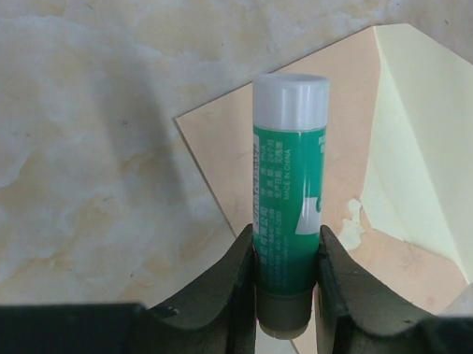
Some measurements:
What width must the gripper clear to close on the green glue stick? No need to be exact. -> 18 mm
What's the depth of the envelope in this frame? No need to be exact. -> 229 mm
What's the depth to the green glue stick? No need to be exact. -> 95 mm
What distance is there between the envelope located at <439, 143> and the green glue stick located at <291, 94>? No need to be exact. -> 159 mm
